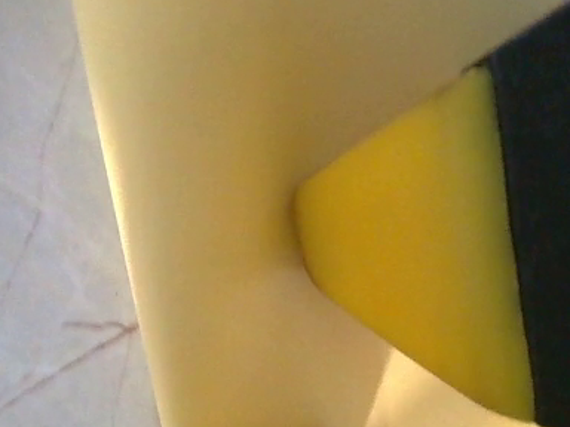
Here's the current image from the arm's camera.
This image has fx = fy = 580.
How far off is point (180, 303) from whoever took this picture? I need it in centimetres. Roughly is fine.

It's roughly 8 centimetres from the lens.

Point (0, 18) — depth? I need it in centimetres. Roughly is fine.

Maybe 7 centimetres.

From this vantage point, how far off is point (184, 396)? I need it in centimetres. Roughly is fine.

The camera is 8 centimetres from point (184, 396).

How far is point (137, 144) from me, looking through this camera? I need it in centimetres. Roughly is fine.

Somewhere near 7 centimetres.

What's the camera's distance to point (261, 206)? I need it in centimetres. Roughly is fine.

Maybe 8 centimetres.

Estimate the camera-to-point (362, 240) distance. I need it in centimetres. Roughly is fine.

It's 7 centimetres away.

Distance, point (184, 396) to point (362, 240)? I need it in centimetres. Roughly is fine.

~3 centimetres

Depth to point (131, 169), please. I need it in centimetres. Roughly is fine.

The depth is 7 centimetres.

